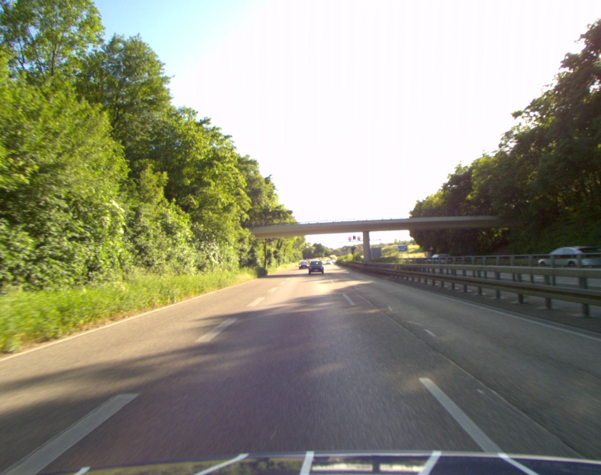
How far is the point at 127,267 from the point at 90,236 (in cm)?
299

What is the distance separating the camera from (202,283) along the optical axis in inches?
751

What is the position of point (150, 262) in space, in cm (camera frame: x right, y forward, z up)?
(-753, 1912, -133)

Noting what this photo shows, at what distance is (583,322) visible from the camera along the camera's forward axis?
7.98 meters

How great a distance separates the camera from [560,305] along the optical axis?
327 inches

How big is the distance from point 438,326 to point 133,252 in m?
15.0

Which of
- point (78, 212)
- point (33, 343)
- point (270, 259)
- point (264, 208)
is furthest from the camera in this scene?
point (270, 259)

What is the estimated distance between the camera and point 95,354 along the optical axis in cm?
728

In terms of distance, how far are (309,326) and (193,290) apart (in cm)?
968

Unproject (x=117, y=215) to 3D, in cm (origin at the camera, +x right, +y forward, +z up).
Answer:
(-726, 1525, 85)

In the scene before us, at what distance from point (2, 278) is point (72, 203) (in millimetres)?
5765

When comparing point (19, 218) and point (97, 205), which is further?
point (97, 205)

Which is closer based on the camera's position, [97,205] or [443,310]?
[443,310]

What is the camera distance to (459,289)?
53.9 ft

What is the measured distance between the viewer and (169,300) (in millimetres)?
14417

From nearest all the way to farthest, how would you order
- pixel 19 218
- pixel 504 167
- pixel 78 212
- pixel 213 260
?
pixel 19 218, pixel 78 212, pixel 213 260, pixel 504 167

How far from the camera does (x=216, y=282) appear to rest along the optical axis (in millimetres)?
21867

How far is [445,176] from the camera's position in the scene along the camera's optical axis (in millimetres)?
63487

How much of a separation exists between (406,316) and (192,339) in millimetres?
5778

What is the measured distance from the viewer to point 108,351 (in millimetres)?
7470

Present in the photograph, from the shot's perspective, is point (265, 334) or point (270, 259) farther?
point (270, 259)

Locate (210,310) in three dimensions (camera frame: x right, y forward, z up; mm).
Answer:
(-3214, 13350, -2623)

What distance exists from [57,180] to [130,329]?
6376 millimetres
